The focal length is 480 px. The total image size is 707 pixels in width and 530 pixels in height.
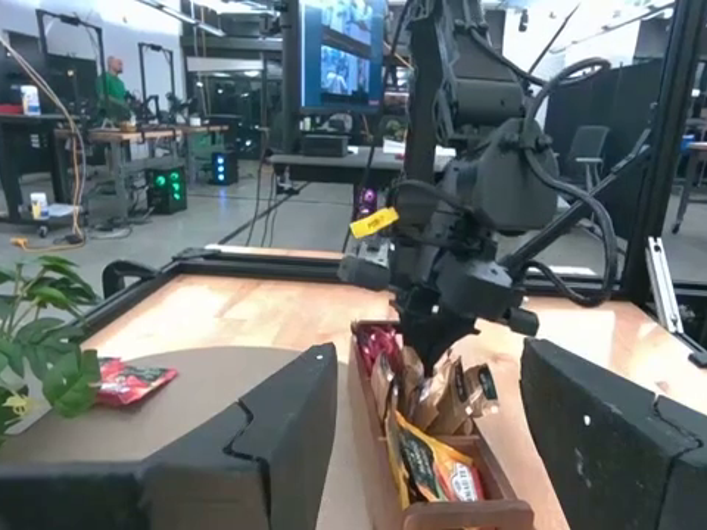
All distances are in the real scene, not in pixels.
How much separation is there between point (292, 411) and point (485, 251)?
334 millimetres

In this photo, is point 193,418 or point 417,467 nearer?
point 417,467

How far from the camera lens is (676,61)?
2.037 ft

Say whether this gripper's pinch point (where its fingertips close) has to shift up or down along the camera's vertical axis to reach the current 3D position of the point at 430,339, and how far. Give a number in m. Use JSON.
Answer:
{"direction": "down", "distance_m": 0.043}

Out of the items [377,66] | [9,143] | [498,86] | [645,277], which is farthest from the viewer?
[9,143]

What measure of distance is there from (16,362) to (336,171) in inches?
39.13

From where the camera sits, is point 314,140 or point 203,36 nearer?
point 314,140

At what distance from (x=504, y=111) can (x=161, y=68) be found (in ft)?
16.244

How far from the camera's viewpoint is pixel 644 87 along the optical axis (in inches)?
125.99

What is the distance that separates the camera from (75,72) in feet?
13.582

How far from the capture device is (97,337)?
1.846ft

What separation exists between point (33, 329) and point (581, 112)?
160.71 inches

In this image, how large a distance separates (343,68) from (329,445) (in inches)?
54.14

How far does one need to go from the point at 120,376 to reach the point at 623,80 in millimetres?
3908

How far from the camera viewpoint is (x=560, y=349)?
0.310 feet

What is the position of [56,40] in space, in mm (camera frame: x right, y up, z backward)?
(-2491, 1891, -4149)

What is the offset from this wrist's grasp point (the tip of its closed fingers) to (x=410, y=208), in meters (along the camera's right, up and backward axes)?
(0.032, 0.069, -0.298)

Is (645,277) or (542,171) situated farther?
(645,277)

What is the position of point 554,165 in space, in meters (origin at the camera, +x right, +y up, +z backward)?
(0.142, 0.070, -0.329)

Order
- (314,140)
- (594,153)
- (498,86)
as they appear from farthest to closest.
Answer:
(594,153)
(314,140)
(498,86)

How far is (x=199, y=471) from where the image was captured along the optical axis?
0.148 ft

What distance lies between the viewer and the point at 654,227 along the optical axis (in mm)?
686

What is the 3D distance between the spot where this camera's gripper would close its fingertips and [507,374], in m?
0.432

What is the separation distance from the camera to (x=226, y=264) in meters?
0.797

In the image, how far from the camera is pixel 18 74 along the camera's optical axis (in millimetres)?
3837

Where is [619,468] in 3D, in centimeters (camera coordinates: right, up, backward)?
(3.8, -2.9, -6.5)

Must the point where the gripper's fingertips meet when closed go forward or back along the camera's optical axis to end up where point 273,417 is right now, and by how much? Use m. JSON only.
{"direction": "back", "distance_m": 0.039}
